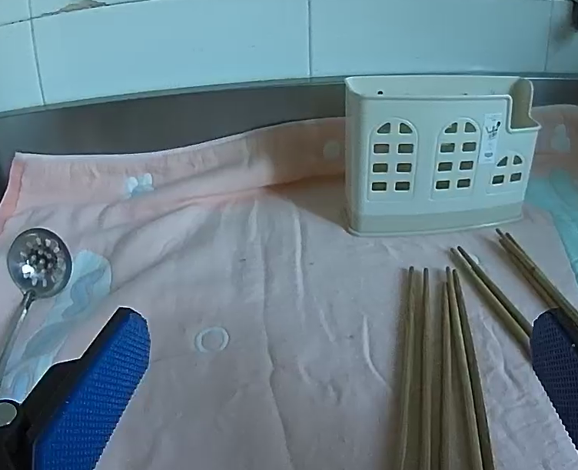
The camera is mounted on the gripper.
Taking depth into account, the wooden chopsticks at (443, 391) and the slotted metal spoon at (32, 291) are 355 mm apart.
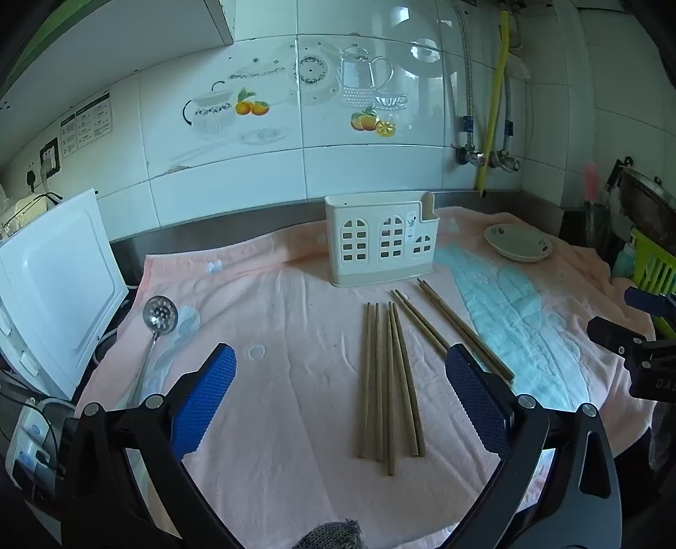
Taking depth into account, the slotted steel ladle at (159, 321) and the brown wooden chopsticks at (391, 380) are 356 mm apart.
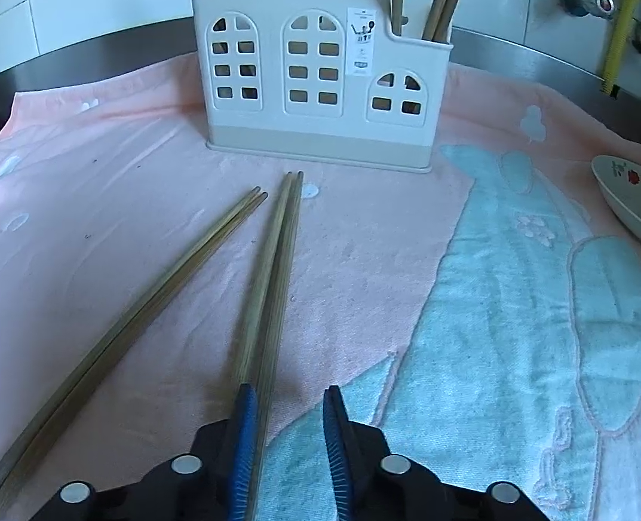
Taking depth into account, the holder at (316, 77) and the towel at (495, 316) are 198 mm apart.
